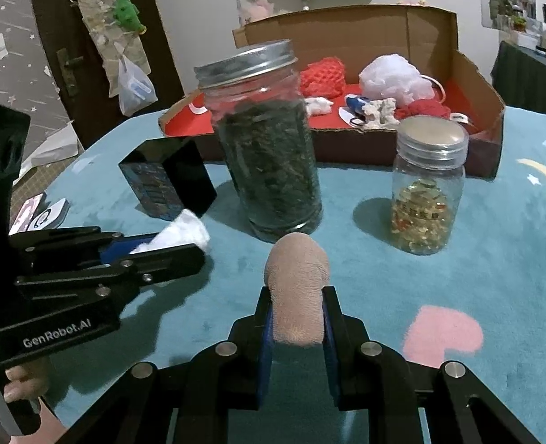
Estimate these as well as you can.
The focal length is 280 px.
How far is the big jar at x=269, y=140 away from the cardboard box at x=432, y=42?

370 millimeters

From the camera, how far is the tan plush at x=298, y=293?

103 millimeters

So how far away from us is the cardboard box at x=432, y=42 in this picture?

304 millimeters

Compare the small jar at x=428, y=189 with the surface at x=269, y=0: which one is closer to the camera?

the small jar at x=428, y=189

